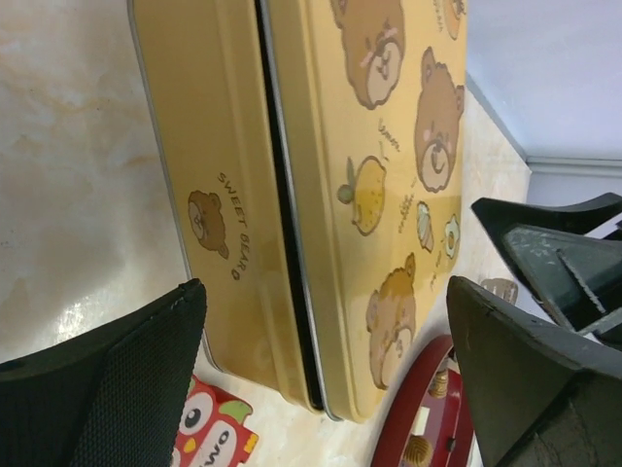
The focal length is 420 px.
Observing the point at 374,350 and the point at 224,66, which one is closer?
the point at 224,66

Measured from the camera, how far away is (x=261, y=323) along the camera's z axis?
16.6cm

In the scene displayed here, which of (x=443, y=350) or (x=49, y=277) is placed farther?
(x=443, y=350)

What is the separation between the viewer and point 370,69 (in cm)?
15.1

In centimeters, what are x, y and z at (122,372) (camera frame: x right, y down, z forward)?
(-3.9, 2.9, 8.9)

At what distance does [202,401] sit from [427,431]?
408mm

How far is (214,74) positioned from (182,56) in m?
0.015

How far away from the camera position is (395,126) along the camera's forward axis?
0.175 metres

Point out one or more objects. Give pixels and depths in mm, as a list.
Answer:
- tin [238,195]: 148 mm

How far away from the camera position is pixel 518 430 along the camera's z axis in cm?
9.1

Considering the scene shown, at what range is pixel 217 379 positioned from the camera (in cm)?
20.6

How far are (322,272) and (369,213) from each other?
0.106ft

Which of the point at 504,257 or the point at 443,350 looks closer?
the point at 504,257

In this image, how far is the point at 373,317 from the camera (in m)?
0.172

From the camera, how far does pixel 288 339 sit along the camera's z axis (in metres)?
0.161

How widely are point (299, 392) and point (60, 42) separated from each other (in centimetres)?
14.8

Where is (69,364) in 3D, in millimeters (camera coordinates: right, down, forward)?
(-43, 23, 76)

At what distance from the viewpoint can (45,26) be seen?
0.423ft
